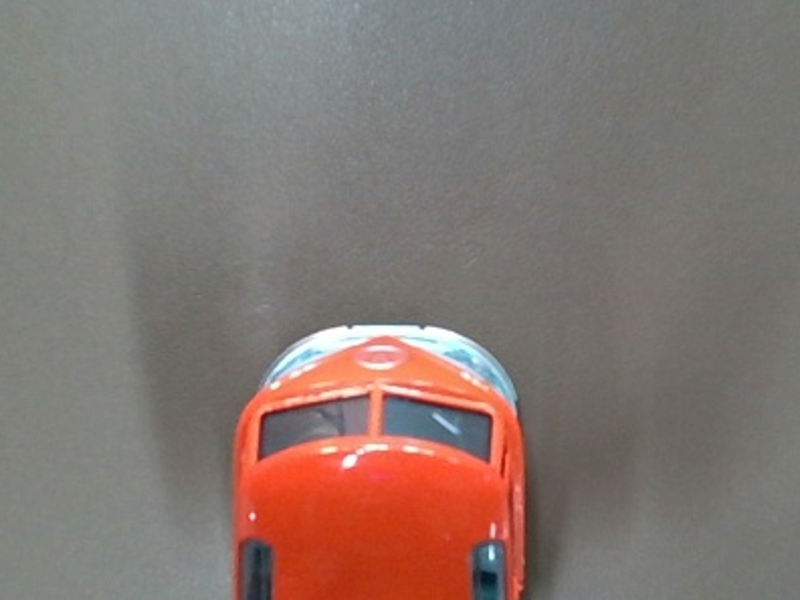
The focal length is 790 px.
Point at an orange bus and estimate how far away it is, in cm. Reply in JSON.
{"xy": [376, 435], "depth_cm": 12.0}
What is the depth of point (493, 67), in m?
0.154
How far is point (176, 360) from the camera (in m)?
0.163
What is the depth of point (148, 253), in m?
0.160
